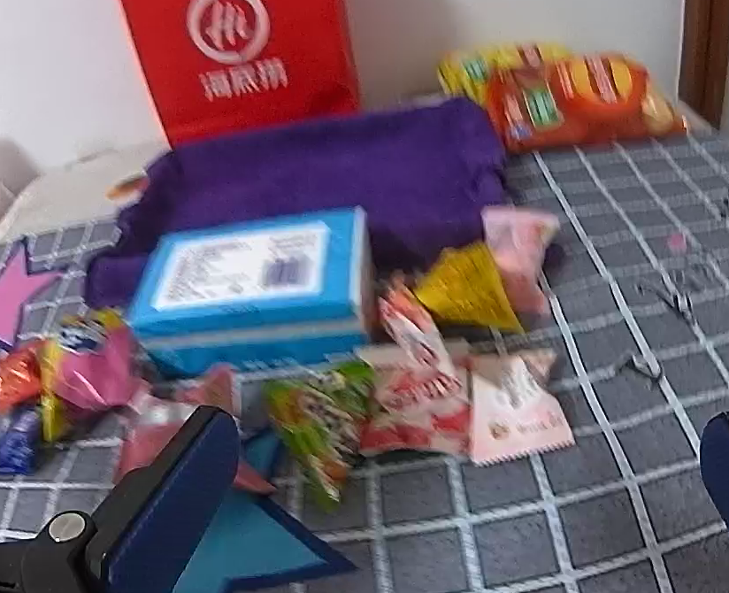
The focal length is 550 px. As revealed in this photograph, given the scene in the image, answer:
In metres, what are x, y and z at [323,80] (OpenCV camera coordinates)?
(-0.049, -0.224, 0.542)

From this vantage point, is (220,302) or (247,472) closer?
(247,472)

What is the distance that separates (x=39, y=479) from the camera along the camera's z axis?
311 millimetres

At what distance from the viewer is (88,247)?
51.5cm

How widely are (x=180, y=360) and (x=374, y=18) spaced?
0.47m

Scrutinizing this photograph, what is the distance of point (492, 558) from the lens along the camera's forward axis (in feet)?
0.77

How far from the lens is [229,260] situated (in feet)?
1.16

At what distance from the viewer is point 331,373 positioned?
0.31 m

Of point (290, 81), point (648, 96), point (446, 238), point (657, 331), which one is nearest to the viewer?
point (657, 331)

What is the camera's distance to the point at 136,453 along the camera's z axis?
0.882ft

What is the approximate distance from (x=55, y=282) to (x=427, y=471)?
1.364 ft

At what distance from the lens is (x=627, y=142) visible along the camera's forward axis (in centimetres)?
47.6

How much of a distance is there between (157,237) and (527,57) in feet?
1.45

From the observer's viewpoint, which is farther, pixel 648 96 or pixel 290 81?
pixel 290 81

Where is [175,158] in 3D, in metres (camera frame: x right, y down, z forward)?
(-0.211, -0.144, 0.558)

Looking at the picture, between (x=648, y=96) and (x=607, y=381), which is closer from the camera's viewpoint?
(x=607, y=381)

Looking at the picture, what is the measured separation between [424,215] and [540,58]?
0.890 ft

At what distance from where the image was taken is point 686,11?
0.57 meters

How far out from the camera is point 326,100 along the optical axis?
55.8cm

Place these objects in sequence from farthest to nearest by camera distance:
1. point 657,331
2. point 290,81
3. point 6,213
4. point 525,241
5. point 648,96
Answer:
point 6,213
point 290,81
point 648,96
point 525,241
point 657,331

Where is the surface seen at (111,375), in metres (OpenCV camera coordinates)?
(-0.160, 0.051, 0.313)

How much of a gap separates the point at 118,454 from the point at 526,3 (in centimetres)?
65.0

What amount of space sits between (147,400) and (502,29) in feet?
1.94
